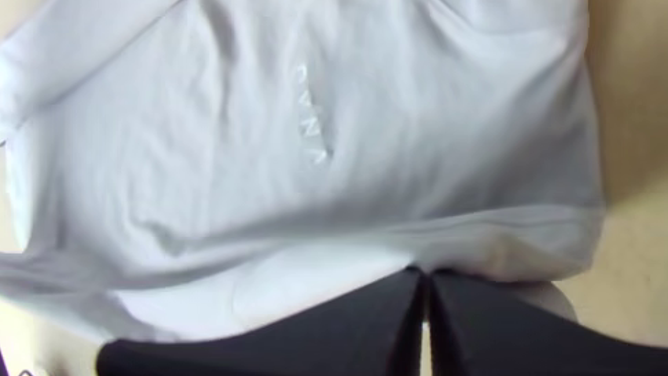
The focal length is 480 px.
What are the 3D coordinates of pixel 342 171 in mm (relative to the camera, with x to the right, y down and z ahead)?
(4, -9, 256)

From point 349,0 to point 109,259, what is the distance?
0.953 feet

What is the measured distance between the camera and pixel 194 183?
315mm

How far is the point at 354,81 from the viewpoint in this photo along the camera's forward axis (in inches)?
9.70

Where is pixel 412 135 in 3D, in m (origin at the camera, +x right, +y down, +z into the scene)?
(0.039, -0.026, 0.233)

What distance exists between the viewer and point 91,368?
0.45m

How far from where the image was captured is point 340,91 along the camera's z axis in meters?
0.25

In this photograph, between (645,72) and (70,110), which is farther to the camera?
(70,110)

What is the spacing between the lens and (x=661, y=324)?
18.1 centimetres

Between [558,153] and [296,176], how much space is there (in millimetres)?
144

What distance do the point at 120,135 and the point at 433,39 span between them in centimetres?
26.3

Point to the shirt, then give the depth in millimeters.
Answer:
[223, 116], 296 millimeters

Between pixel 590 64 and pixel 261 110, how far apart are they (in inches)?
7.27

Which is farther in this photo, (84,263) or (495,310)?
(84,263)

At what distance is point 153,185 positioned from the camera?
33.9 centimetres

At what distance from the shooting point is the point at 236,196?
0.974ft

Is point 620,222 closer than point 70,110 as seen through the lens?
Yes

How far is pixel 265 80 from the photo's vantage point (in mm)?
276
